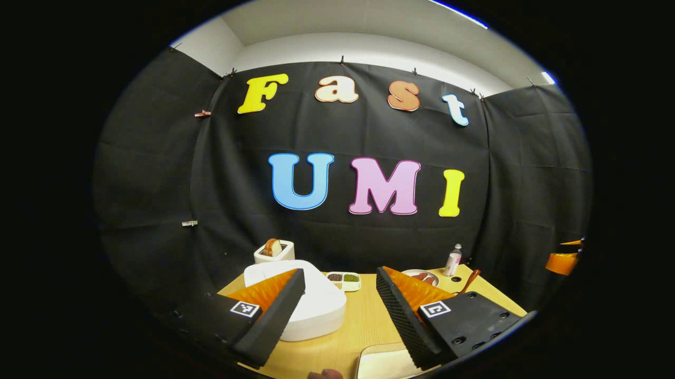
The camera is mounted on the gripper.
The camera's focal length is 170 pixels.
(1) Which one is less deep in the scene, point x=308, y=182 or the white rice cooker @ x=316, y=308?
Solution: white rice cooker @ x=316, y=308
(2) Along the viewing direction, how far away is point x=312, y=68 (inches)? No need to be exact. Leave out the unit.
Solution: 31
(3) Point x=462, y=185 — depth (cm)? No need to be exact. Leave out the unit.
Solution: 79
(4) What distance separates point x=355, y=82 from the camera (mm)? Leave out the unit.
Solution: 804
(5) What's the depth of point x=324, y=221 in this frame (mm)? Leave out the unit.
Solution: 828
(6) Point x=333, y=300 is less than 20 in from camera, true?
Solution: Yes.
